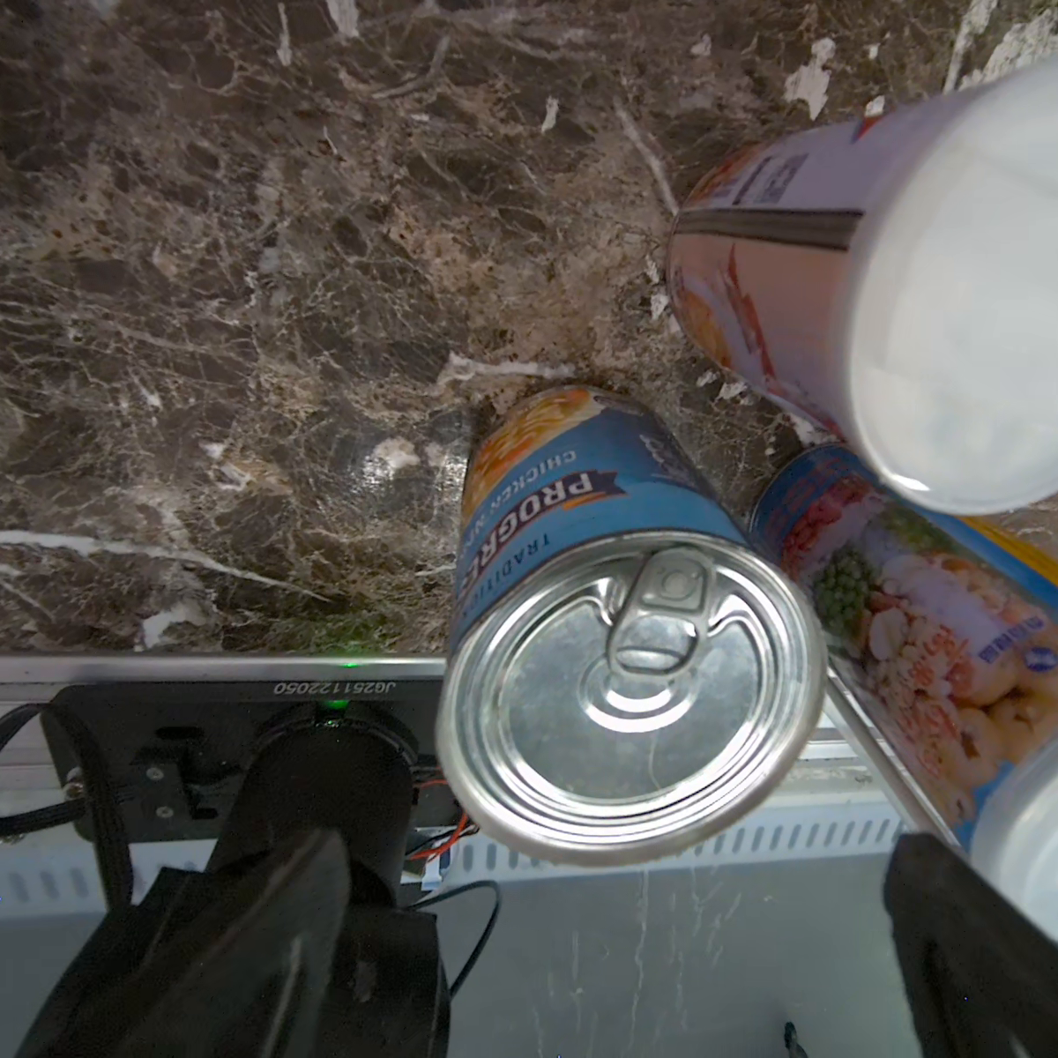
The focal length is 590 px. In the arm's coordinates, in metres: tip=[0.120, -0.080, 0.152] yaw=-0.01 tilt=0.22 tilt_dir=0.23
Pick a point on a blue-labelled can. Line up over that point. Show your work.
Blue-labelled can: at (636, 677)
Spot straight below the gripper: (579, 709)
Offset right in the picture ≈ 0.013 m
Offset up in the picture ≈ 0.005 m
Picture right, in the arm's axes = (cos(yaw), sin(yaw)) = (cos(-0.01), sin(-0.01)) = (1.000, -0.010)
Picture up, in the arm's axes = (-sin(yaw), cos(yaw)) = (0.010, 1.000)
Move = offset right × picture right + offset up × picture up = 0.013 × (1.000, -0.010) + 0.005 × (0.010, 1.000) = (0.013, 0.005) m
Target = tip + move = (0.120, -0.080) + (0.013, 0.005) = (0.133, -0.075) m
Length of the move = √(0.013² + 0.005²) = 0.014 m
Lined up already (within 0.02 m)? 0.014 < 0.02, so yes
